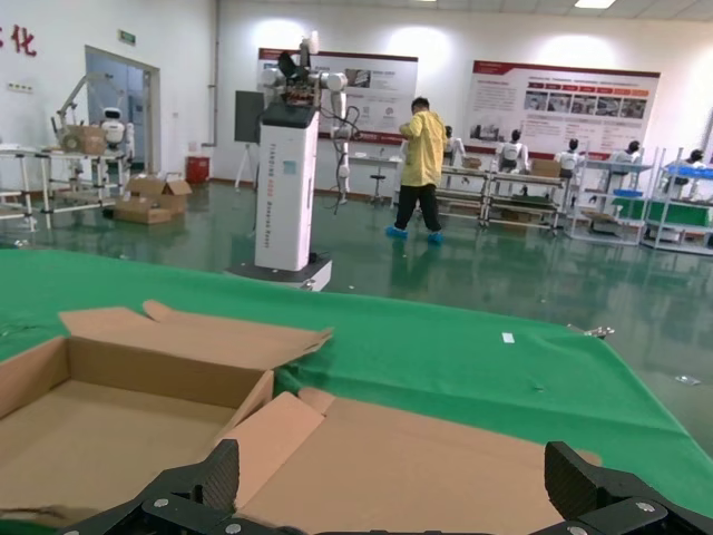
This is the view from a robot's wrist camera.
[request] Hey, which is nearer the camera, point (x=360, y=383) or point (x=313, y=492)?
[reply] point (x=313, y=492)
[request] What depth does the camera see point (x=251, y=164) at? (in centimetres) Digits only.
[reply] 694.4
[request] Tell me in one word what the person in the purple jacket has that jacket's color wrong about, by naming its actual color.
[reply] Yellow
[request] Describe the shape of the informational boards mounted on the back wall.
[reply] They are wide, flat rectangles.
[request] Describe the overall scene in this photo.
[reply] This is a large indoor robotics workspace with a shiny green floor, white walls and several robots standing near tables and shelves. A person is on the far side of the room near a tall white robot. In the foreground, an open carton rests on a cloth-covered surface, with black gripper fingers at the bottom edge.
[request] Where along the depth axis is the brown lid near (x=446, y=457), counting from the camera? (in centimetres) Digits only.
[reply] 41.5
